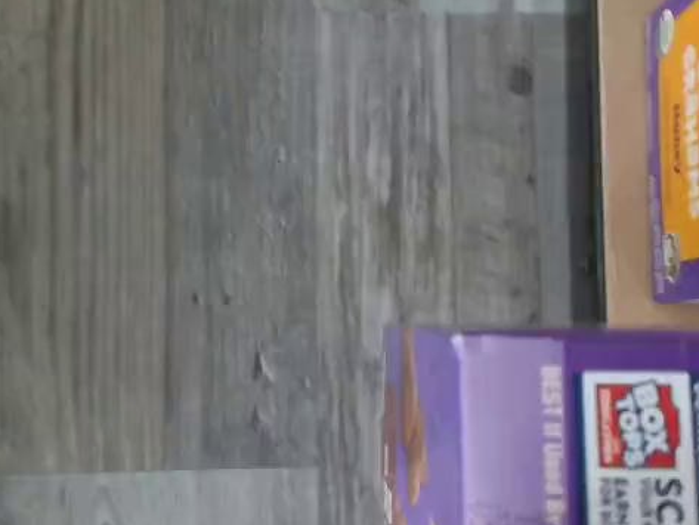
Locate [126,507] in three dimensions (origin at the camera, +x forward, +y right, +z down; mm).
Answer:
(466, -115, 126)

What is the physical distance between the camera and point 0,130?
1.571 feet

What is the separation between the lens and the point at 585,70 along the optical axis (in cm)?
49.7

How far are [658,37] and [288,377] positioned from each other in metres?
0.25

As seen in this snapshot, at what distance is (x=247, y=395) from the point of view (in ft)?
1.55

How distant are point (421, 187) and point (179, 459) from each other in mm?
194

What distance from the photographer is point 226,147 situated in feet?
1.59

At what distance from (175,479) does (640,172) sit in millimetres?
281

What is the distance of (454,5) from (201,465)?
28.5 cm

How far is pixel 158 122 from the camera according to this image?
48.3 cm

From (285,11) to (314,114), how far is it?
0.06 meters

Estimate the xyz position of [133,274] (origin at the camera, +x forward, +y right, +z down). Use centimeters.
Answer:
(47.6, -11.5, 0.6)

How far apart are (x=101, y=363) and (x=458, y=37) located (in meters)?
0.26

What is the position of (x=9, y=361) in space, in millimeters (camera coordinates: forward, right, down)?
(470, -177, 51)

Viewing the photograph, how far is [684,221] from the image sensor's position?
0.38m

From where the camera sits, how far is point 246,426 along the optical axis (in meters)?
0.47

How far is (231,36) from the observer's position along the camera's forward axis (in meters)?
0.49

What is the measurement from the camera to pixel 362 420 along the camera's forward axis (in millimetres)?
475
